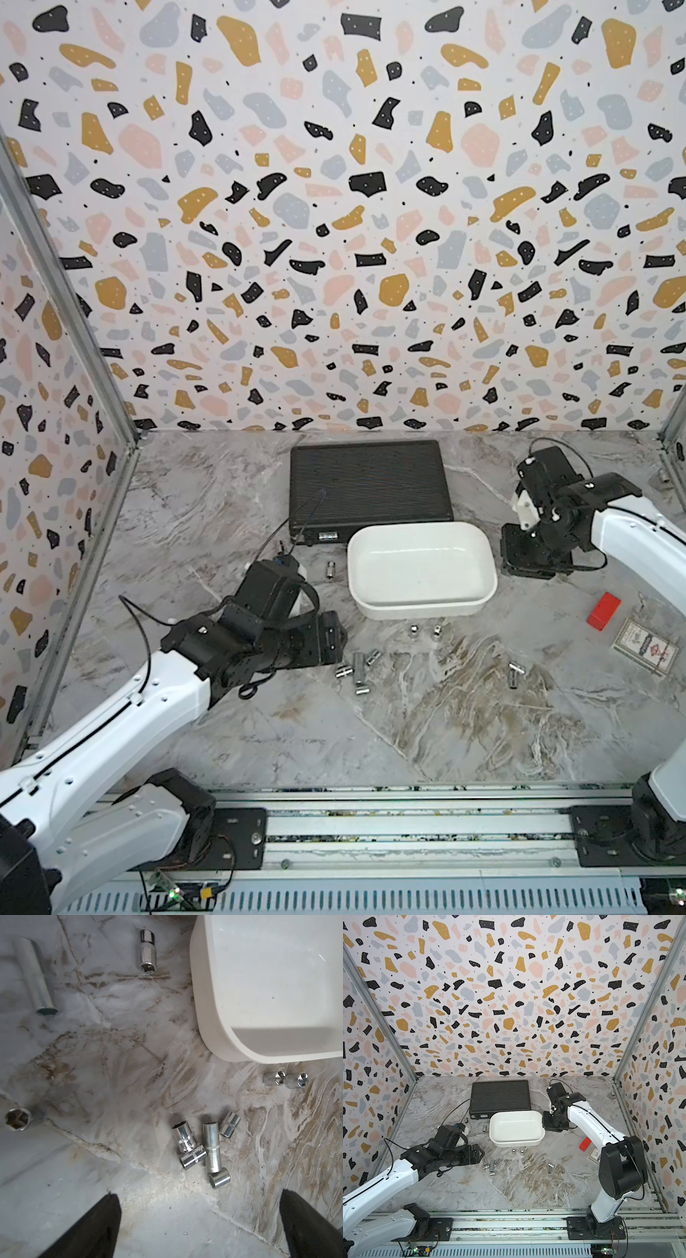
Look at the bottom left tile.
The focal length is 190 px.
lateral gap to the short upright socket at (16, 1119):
12.4 cm left
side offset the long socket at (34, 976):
12.6 cm left
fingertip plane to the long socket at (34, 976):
10.5 cm
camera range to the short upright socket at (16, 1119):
13.0 cm
